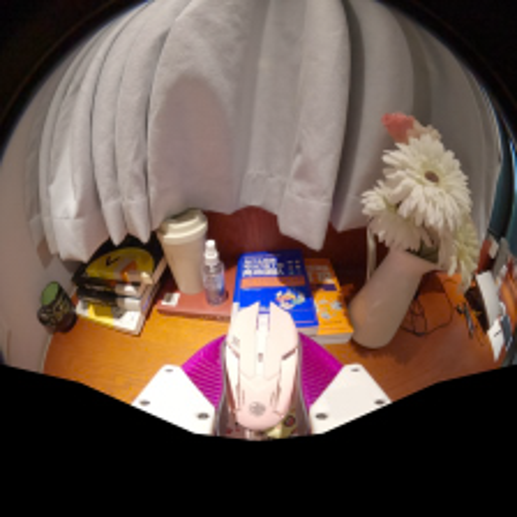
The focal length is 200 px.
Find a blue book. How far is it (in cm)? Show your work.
Location: (278, 285)
Endpoints: (234, 290), (310, 290)
Span in the image = 310 − 234 = 76 px
Actual span ≈ 14.6 cm
Distance from the camera = focal length × actual span / span in the image = 200 × 14.6 / 76 = 38.4 cm
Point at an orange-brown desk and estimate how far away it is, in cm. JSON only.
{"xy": [139, 351], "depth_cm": 29.8}
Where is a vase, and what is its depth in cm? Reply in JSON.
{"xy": [384, 296], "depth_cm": 28.5}
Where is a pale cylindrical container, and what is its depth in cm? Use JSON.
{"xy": [183, 250], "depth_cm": 31.6}
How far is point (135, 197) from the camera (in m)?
0.218
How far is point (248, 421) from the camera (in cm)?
8.7
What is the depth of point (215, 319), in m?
0.375
